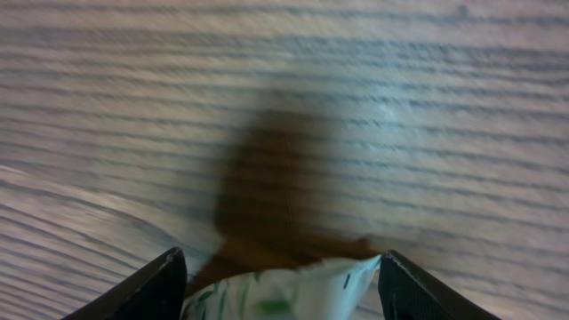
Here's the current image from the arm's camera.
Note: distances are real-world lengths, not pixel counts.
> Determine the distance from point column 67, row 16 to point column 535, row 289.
Point column 67, row 16 and point column 535, row 289 sit about 20.9 cm from each other.
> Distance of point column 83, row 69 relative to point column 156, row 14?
A straight line from point column 156, row 14 to point column 83, row 69 would be 3.7 cm long.
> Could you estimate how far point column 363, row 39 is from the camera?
Measured from the camera, point column 363, row 39 is 10.7 cm away.
